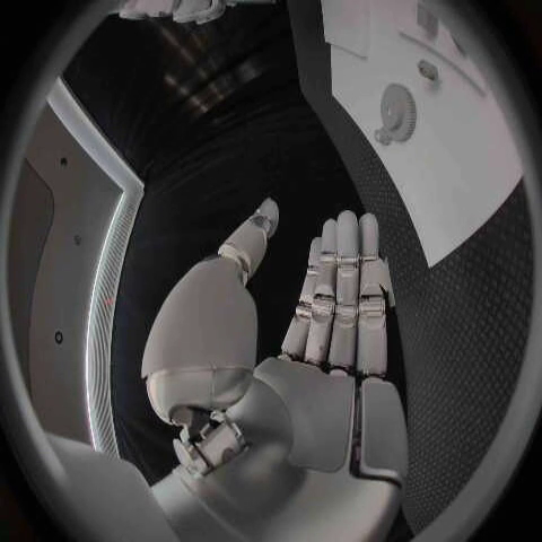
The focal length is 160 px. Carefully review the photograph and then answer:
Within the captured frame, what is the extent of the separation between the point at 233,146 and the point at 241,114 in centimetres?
35.4

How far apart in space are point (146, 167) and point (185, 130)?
1.664ft

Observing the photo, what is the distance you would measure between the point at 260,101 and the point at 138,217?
1.576 metres

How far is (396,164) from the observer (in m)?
0.153

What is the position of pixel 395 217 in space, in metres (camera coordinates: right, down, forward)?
(0.194, -0.069, 0.196)

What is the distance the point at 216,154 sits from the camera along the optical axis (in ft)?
3.682

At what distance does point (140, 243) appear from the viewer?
1.167 metres

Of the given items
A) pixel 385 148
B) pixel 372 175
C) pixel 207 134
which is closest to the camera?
pixel 385 148

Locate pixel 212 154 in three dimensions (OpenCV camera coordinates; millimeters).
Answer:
(-523, -812, 1133)

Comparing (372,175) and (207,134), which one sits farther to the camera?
(207,134)

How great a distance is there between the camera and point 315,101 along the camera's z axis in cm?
35.8

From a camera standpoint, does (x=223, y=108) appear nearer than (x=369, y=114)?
No

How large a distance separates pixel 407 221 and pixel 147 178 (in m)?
1.986

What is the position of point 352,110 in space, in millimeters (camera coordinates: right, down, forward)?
(152, -248, 212)

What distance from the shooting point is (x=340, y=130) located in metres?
0.287

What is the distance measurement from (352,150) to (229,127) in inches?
54.24

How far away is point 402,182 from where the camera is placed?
15.2cm

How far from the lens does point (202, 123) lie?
1.129m

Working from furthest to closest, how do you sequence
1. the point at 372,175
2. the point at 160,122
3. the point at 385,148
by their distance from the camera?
the point at 160,122, the point at 372,175, the point at 385,148

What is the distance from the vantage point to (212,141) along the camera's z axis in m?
1.184

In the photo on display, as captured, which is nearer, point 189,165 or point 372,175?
point 372,175

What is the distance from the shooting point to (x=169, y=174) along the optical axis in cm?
124.0

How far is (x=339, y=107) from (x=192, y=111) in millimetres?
1420
